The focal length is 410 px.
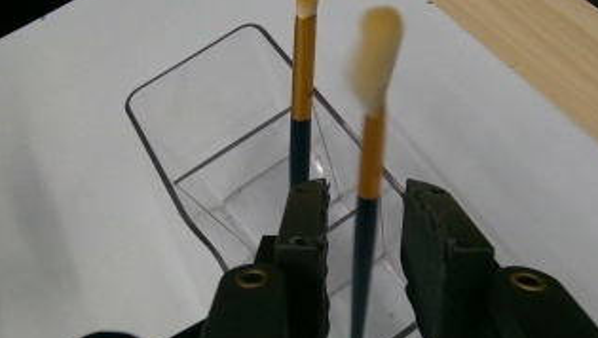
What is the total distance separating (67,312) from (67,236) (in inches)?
1.87

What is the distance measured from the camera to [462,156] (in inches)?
9.22

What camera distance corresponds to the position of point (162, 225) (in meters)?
0.253

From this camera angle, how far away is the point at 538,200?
0.702ft

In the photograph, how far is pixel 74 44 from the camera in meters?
0.339

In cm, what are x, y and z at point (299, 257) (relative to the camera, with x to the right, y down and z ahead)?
(0.0, 1.6, 7.5)

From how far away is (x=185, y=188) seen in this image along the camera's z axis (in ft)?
0.482

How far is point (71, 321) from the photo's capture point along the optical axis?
0.237m

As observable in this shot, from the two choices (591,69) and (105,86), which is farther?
(105,86)

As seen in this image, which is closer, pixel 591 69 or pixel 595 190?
pixel 595 190

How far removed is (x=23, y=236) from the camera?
0.269 m

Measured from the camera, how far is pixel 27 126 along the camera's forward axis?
31.0cm

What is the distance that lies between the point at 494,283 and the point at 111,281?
0.230 meters

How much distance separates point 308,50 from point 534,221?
15.7 centimetres

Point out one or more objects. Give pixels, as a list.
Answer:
- clear holder (196, 105)
- blurred brush (369, 154)

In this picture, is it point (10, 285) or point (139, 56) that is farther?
point (139, 56)

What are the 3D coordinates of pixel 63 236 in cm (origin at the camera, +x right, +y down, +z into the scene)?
(-14.6, 4.2, 26.4)

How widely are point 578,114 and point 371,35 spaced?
0.477 ft
